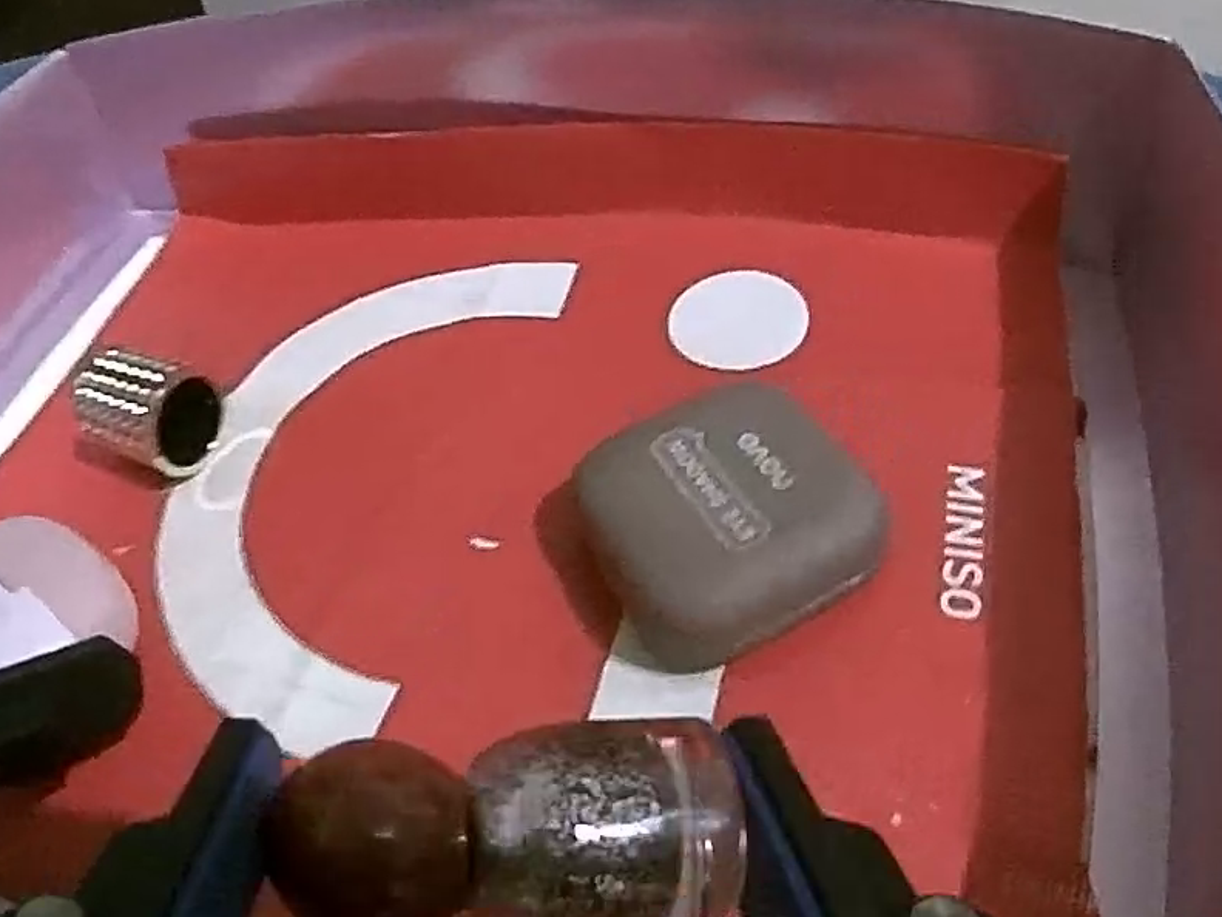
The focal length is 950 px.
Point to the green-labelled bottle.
I'd need a view that shows the green-labelled bottle, and this one doesn't.
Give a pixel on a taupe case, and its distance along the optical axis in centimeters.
(730, 527), 15.3 cm
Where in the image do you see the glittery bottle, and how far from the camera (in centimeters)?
(614, 840), 9.6 cm
